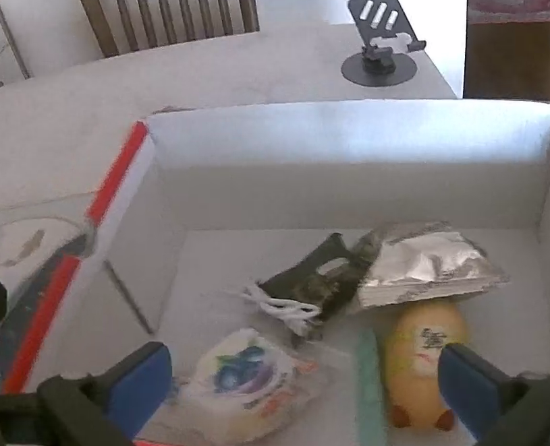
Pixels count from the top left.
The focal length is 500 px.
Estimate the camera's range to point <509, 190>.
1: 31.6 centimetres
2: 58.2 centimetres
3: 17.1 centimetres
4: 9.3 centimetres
1
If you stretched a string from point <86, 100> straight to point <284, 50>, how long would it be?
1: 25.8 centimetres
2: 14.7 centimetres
1
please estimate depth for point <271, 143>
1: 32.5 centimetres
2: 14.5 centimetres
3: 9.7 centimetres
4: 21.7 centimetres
1
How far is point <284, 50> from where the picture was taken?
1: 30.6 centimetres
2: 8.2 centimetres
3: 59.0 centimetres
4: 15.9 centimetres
3
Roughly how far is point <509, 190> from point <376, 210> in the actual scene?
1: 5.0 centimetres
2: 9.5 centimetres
2
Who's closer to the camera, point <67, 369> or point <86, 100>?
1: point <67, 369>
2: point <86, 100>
1
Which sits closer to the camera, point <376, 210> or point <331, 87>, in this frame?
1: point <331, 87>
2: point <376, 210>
2
